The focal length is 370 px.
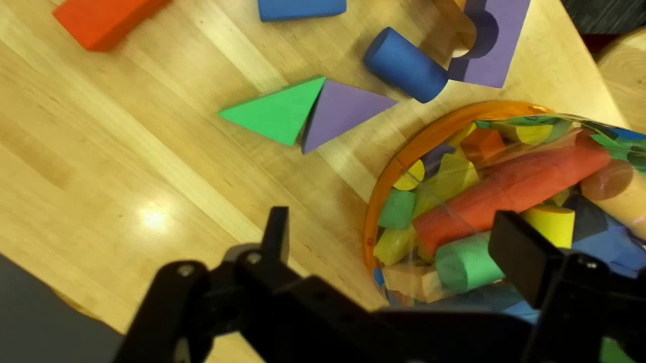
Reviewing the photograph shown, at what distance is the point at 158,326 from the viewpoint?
0.276 ft

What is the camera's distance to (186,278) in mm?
101

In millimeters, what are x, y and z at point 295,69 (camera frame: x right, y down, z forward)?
(-27, -110, 361)

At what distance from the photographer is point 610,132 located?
0.29 m

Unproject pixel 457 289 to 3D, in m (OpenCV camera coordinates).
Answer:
(0.099, 0.080, 0.275)

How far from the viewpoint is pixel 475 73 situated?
0.31 meters

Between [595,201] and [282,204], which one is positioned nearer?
[595,201]

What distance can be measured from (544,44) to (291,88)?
275 millimetres

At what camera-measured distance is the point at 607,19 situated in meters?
1.41

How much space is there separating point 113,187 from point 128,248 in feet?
0.23

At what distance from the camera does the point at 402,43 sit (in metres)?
0.33

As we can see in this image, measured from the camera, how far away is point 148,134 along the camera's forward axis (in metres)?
0.36

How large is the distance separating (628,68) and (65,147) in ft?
3.23

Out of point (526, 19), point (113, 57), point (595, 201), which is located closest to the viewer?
point (595, 201)

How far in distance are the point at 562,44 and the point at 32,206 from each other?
0.57 meters

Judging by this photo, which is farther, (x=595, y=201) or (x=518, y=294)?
(x=595, y=201)

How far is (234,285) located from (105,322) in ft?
1.31

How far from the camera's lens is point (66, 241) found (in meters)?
0.38

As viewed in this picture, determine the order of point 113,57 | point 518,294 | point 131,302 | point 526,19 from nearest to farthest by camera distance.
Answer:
point 518,294 < point 113,57 < point 526,19 < point 131,302

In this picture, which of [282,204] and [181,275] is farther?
[282,204]

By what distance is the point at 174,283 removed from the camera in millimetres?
99

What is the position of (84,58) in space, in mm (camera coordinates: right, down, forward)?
(-215, -111, 333)

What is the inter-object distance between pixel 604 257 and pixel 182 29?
0.42 meters
